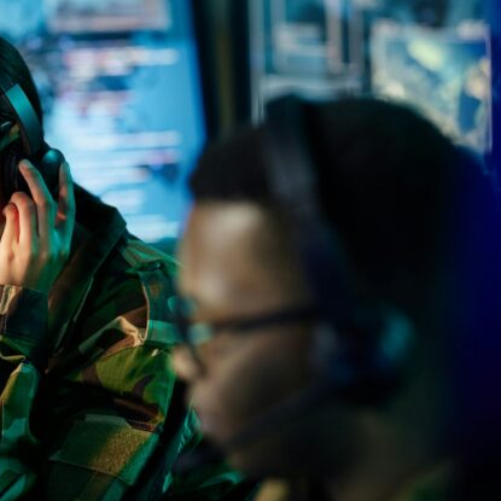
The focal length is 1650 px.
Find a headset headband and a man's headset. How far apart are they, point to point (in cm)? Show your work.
Headset headband: at (306, 208), depth: about 101.7 cm
Man's headset: at (347, 318), depth: about 100.6 cm
Difference in the image plane: about 7.2 cm
Depth difference = 101.7 - 100.6 = 1.1 cm
Total distance = sqrt(difference in the image plane^2 + depth difference^2) = sqrt(7.2^2 + 1.1^2) = 7.3 cm
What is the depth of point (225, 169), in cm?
106.9
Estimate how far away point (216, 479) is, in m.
1.560
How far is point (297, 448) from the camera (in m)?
1.050
